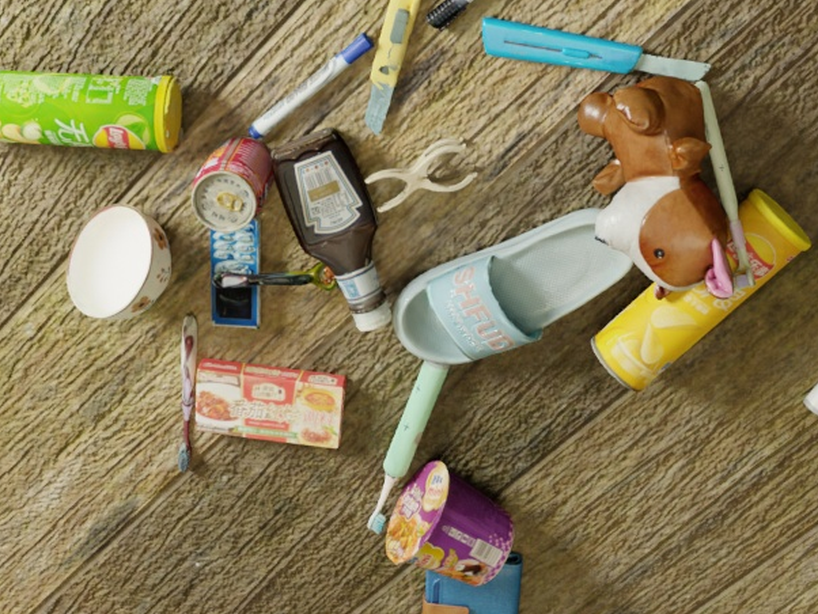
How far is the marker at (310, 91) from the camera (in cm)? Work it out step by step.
Edge pixels: (250, 137), (371, 37)
True span parallel to the image plane ≈ 14.5 cm
Apparent span = √((371 − 250)² + (137 − 37)²) = 157 px
Focal length ≈ 1250 px
Depth = focal length × true span ÷ apparent span = 1250 × 14.5 ÷ 157 = 115.4 cm
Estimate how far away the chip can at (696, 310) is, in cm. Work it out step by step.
Edge pixels: (611, 375), (787, 212)
True span parallel to the image plane ≈ 22.4 cm
Apparent span = √((787 − 611)² + (375 − 212)²) = 240 px
Depth = focal length × true span ÷ apparent span = 1250 × 22.4 ÷ 240 = 116.7 cm
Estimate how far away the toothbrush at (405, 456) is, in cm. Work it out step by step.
Edge pixels: (436, 363), (370, 531)
True span parallel to the image plane ≈ 18.8 cm
Apparent span = √((436 − 370)² + (531 − 363)²) = 180 px
Depth = focal length × true span ÷ apparent span = 1250 × 18.8 ÷ 180 = 130.6 cm
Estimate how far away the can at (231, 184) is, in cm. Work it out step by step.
Edge pixels: (233, 136), (233, 230)
True span parallel to the image plane ≈ 8.8 cm
Apparent span = 230 − 136 = 94 px
Depth = focal length × true span ÷ apparent span = 1250 × 8.8 ÷ 94 = 117.0 cm
